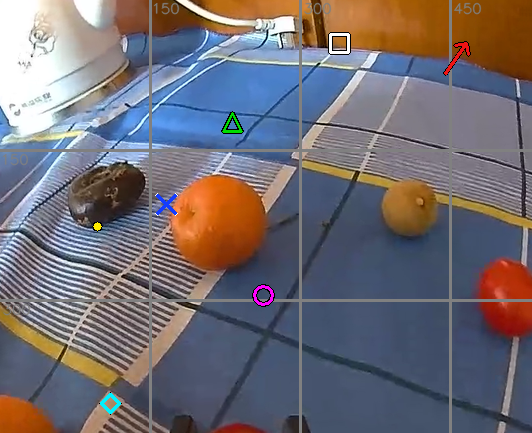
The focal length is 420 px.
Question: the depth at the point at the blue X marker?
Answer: 22.8cm

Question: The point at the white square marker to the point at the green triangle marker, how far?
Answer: 21.5cm

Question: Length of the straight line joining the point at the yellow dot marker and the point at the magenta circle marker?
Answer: 11.1cm

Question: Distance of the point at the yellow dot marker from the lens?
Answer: 22.0cm

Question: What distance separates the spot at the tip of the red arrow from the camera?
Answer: 35.4cm

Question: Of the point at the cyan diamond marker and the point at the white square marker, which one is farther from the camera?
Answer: The point at the white square marker

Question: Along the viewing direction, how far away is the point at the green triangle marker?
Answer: 28.5cm

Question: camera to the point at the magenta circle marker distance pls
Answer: 16.9cm

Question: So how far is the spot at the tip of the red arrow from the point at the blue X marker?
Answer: 33.2cm

